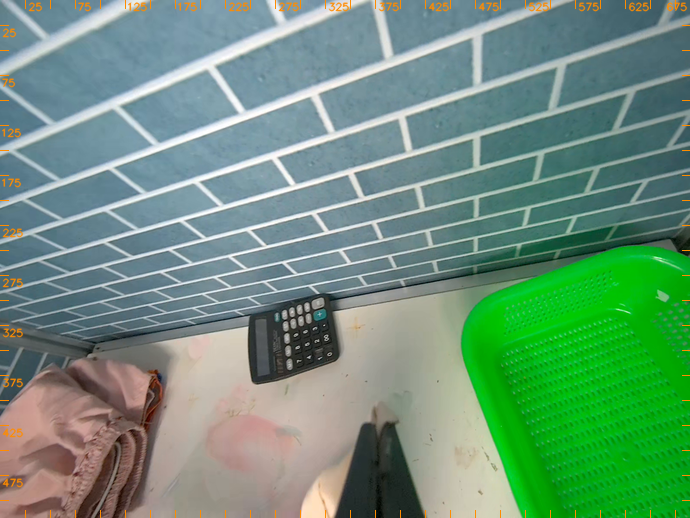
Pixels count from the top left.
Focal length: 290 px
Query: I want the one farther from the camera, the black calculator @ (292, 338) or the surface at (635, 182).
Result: black calculator @ (292, 338)
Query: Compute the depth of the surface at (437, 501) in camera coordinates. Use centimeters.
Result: 34.7
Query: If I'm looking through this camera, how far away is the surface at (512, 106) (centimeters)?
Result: 23.5
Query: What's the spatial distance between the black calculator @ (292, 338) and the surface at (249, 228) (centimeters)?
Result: 20.7
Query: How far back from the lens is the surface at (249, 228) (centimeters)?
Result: 38.0
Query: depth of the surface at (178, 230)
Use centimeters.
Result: 38.6
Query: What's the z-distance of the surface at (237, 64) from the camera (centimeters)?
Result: 22.4
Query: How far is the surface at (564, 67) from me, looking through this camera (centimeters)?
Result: 20.7
